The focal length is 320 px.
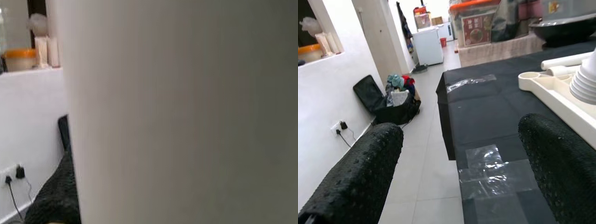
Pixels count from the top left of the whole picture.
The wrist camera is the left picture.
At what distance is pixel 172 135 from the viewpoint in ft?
0.14

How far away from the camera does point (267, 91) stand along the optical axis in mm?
41

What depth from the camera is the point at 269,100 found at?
42 mm

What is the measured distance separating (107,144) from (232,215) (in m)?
0.02

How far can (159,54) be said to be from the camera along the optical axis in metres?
0.04

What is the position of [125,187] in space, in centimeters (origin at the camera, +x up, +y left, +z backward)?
(-1.2, 0.4, -4.9)

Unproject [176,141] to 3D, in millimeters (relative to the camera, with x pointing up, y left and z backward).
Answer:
(-4, -4, -44)

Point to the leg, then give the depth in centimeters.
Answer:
(216,107), 4.3 centimeters

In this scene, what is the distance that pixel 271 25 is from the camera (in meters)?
0.04

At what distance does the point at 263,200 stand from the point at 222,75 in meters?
0.02

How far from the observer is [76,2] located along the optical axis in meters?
0.04

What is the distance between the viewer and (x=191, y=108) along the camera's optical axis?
0.04 metres

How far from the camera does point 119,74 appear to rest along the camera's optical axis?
0.04 meters
